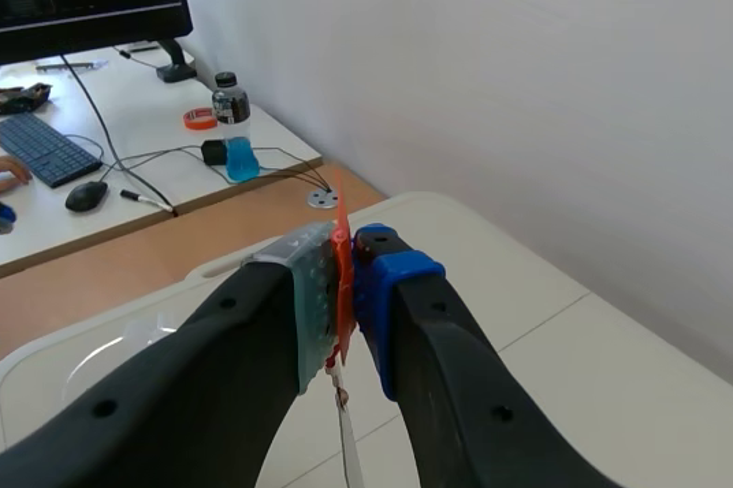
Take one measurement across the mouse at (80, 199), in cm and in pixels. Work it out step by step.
True size ≈ 8.6 cm
Edges: (66, 207), (107, 186)
Size in pixels = √((107 − 66)² + (207 − 186)²) = 46 px
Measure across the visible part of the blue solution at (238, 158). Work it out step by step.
True size ≈ 9.3 cm
Edges: (231, 138), (247, 180)
Size in pixels = √((247 − 231)² + (180 − 138)²) = 45 px
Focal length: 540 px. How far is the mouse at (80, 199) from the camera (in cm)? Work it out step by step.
Distance from the camera = focal length × true size / size in pixels = 540 × 8.6 / 46 = 101.0 cm
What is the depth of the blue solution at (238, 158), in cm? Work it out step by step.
Distance from the camera = focal length × true size / size in pixels = 540 × 9.3 / 45 = 111.6 cm
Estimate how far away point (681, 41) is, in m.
0.531
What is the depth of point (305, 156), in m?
1.213
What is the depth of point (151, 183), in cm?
112.6
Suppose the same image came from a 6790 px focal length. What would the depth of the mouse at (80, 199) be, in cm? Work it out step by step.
Distance from the camera = focal length × true size / size in pixels = 6790 × 8.6 / 46 = 1269.4 cm
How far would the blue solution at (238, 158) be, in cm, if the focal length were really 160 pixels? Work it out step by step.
Distance from the camera = focal length × true size / size in pixels = 160 × 9.3 / 45 = 33.1 cm
